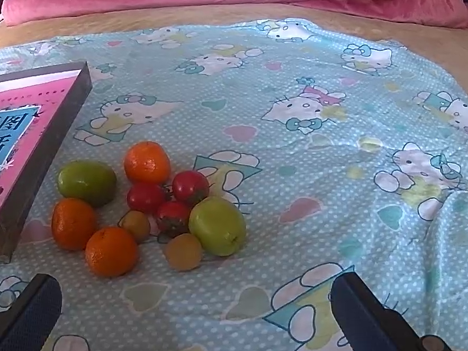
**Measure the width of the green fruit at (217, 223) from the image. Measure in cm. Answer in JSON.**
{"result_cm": 3.6}

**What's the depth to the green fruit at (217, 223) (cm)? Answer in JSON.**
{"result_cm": 22.6}

